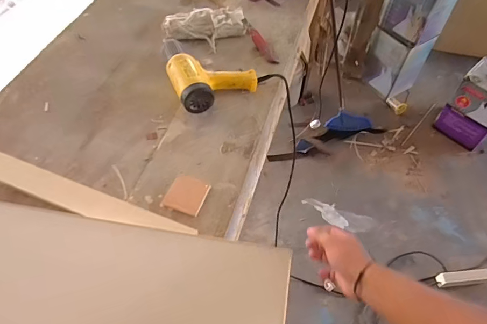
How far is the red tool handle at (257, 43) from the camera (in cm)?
92.3
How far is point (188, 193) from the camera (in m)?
0.66
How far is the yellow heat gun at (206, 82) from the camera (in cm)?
83.0
